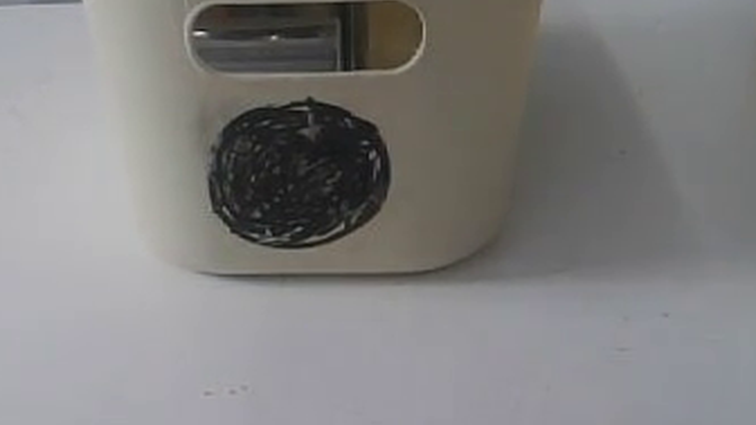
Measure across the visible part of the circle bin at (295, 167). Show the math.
Real size ~ 15.4 cm
Opposite edges: (97, 49), (532, 49)
Size in the image = 532 - 97 = 435 px
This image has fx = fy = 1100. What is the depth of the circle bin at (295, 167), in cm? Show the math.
Depth = focal length * real size / size in the image = 1100 * 15.4 / 435 = 38.9 cm
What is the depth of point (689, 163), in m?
0.51
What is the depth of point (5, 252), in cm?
47.0
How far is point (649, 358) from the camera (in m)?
0.39
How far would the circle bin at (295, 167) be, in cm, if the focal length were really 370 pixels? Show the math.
Depth = focal length * real size / size in the image = 370 * 15.4 / 435 = 13.1 cm
